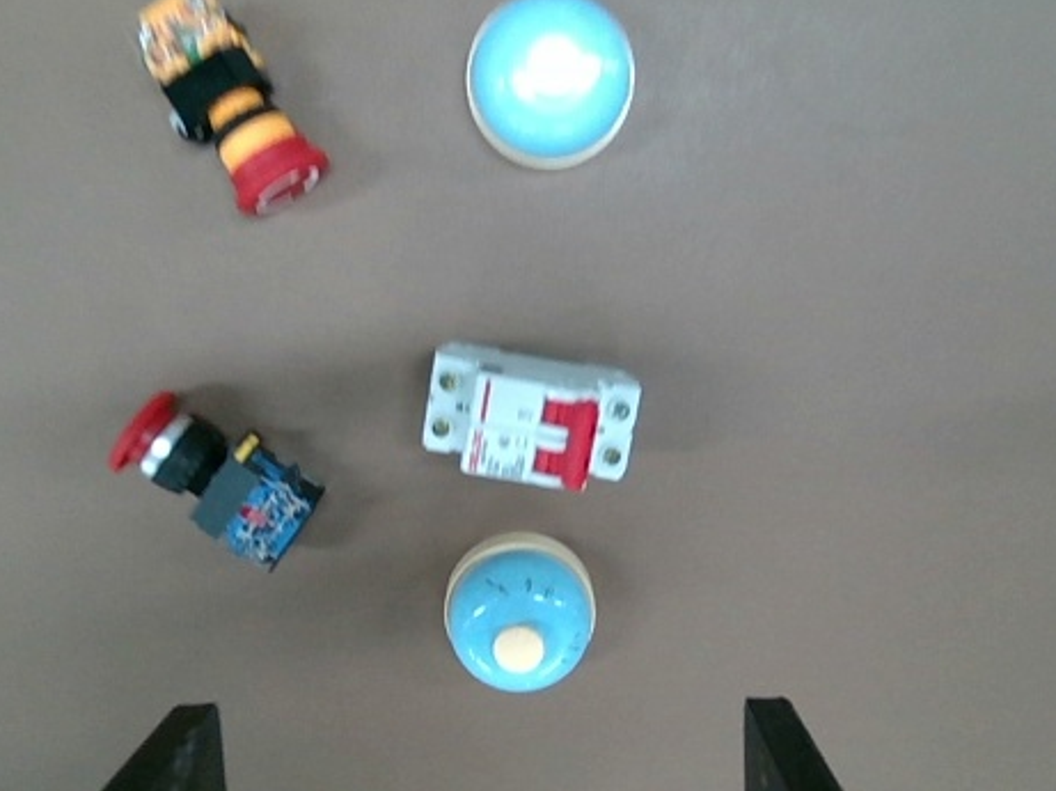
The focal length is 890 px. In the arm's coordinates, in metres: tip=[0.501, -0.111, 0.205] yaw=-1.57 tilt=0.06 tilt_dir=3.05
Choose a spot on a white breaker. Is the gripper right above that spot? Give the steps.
White breaker: pixel (523, 418)
Where the gripper would land: (513, 448)
Gap right in the picture ≈ 0.006 m
Gap up in the picture ≈ 0.027 m
Picture right, in the arm's axes = (cos(yaw), sin(yaw)) = (cos(-1.57), sin(-1.57)) = (0.001, -1.000)
Picture up, in the arm's axes = (-sin(yaw), cos(yaw)) = (1.000, 0.001)
Move = gap right × picture right + gap up × picture up = 0.006 × (0.001, -1.000) + 0.027 × (1.000, 0.001) = (0.027, -0.006) m
Goal = tip + move = (0.501, -0.111) + (0.027, -0.006) = (0.528, -0.117) m
Distance to move = √(0.027² + (-0.006)²) = 0.028 m
Lined up (within 0.02 m)? 0.028 ≥ 0.02, so no
